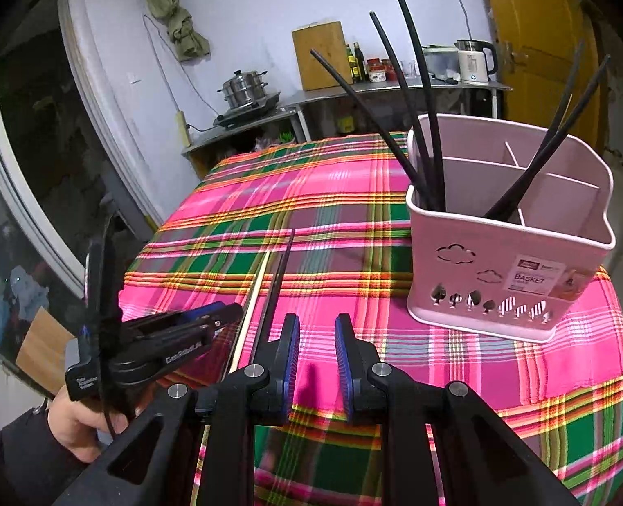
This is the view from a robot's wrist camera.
nearer to lens (the spot at pixel 315,301 / the spot at pixel 329,59) - The spot at pixel 315,301.
lens-to-spot at pixel 373,358 distance - 8.7 cm.
dist the spot at pixel 255,118 to the spot at pixel 212,251 - 107.3 cm.
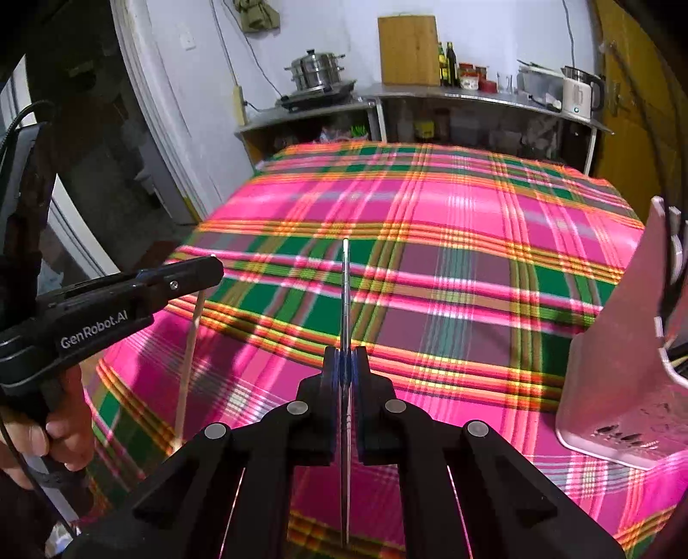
nearer to lens (the spot at pixel 329,376 / the spot at pixel 488,124) - The spot at pixel 329,376.
lens-to-spot at pixel 493,172 distance - 33.4 cm.
dist the spot at pixel 331,316 to the spot at pixel 316,242 - 10.2 cm.
